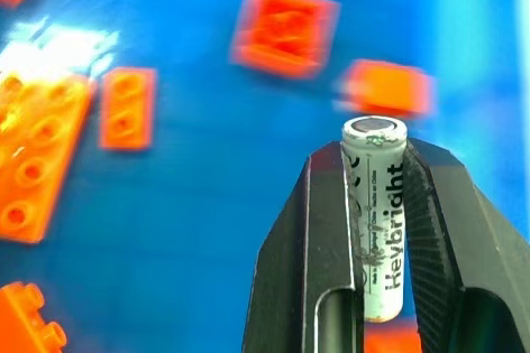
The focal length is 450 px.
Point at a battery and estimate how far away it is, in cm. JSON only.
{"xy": [380, 222], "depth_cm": 10.0}
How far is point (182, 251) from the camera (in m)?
0.170
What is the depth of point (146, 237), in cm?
16.7
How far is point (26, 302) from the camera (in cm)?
14.4
